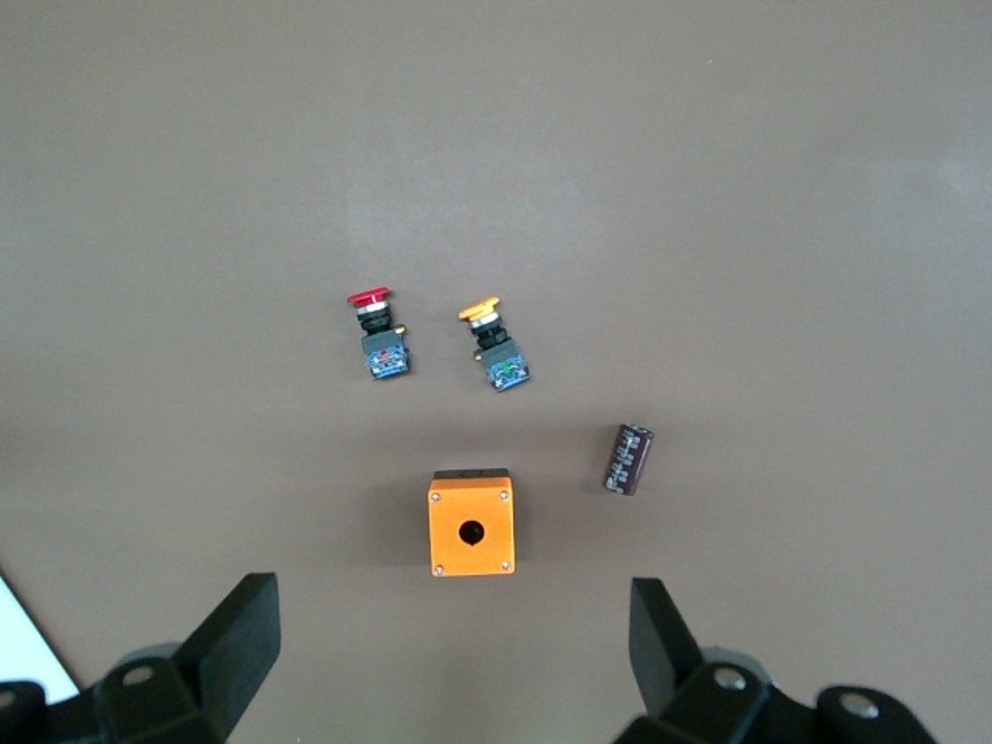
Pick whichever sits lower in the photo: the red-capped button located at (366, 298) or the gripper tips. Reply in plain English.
The gripper tips are lower in the photo.
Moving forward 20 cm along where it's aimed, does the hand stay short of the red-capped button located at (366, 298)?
yep
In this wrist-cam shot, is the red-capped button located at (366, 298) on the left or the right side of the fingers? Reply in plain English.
Measured against the claw, the red-capped button located at (366, 298) lies left.
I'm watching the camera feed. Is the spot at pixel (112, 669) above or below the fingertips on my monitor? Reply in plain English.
In the picture, the spot at pixel (112, 669) is below the fingertips.
